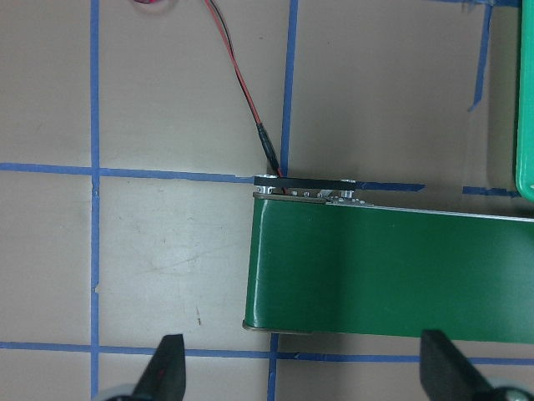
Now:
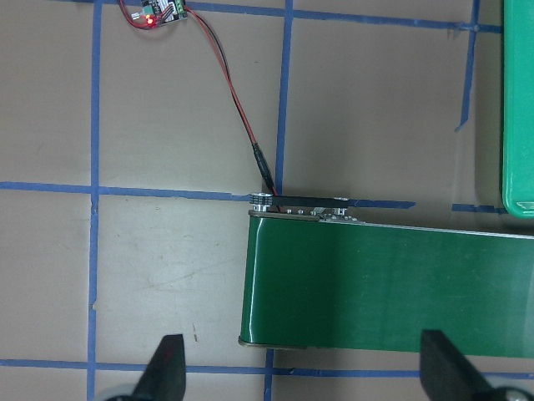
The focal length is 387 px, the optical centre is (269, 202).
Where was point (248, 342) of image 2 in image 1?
[252, 326]
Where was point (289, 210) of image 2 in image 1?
[294, 193]
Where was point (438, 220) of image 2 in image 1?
[448, 204]
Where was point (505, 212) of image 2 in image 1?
[518, 195]
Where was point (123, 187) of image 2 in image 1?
[125, 168]
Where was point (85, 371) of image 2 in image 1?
[88, 354]
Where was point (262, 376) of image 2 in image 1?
[267, 360]
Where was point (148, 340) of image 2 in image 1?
[152, 323]
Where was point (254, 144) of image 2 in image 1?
[258, 124]
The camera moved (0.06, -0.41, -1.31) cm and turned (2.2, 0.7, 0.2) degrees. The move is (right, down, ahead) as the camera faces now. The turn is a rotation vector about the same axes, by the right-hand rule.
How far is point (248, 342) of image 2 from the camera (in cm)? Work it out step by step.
Match in image 1: (252, 326)
Lens distortion: small
Corrected for the turn = (252, 326) rotated by (-2.2, -0.7, -0.2) degrees = (247, 343)
Disparity in x = 247 − 248 = -1 px, too small to triangulate
Estimated depth ≈ 45.2 cm
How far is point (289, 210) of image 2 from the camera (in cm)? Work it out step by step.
Match in image 1: (294, 193)
Lens distortion: small
Corrected for the turn = (294, 193) rotated by (-2.2, -0.7, -0.2) degrees = (289, 208)
Disparity in y = 208 − 210 = -2 px, too small to triangulate
Estimated depth ≈ 44.7 cm
